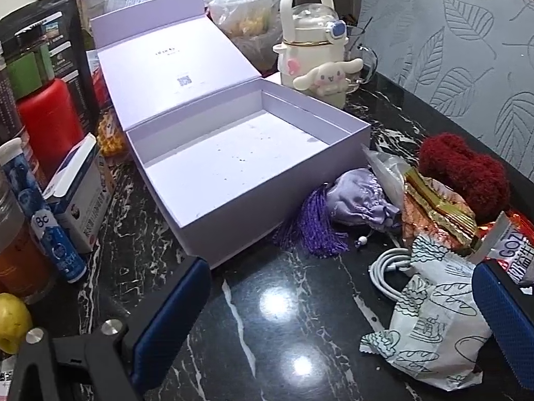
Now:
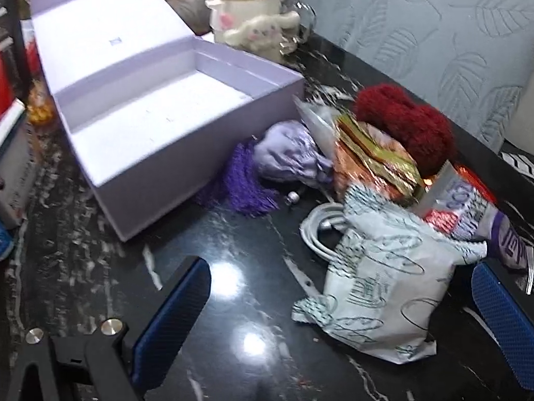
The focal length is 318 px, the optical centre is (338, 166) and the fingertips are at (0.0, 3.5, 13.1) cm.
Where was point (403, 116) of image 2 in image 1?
[463, 165]
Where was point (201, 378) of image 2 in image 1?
[273, 398]
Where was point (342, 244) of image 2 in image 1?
[408, 288]
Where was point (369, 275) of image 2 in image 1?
[430, 316]
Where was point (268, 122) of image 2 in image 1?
[339, 169]
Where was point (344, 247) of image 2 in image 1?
[409, 290]
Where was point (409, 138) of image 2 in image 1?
[468, 187]
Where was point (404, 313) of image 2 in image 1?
[457, 348]
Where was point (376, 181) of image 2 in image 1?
[439, 232]
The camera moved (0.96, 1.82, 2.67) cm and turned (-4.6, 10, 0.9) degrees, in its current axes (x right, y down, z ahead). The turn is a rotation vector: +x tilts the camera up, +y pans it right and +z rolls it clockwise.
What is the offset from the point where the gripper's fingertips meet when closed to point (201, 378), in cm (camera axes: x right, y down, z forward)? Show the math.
In image 1: (273, 398)
Lens distortion: too large to triangulate
Depth by eye ≈ 14.3 cm
Right of the camera ≈ -8.0 cm
Down from the camera ≈ 12.4 cm
Offset = (right, down, depth) - fingertips = (-8.0, 12.4, 14.3) - (0.0, 3.5, 13.1) = (-8.0, 8.9, 1.2) cm
Would closing now pinch that exact spot? no
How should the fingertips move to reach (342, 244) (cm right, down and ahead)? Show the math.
In image 1: (408, 288)
Lens distortion: too large to triangulate
Depth by eye ≈ 18.1 cm
Right of the camera = (x - centre x) × depth / focal length = (342 - 338) × 18.1 / 318 = 0.2 cm
Down from the camera = (y - centre y) × depth / focal length = (244 - 166) × 18.1 / 318 = 4.4 cm
Offset = (right, down, depth) - fingertips = (0.2, 4.4, 18.1) - (0.0, 3.5, 13.1) = (0.2, 0.9, 5.0) cm
Would closing now pinch that exact spot? no
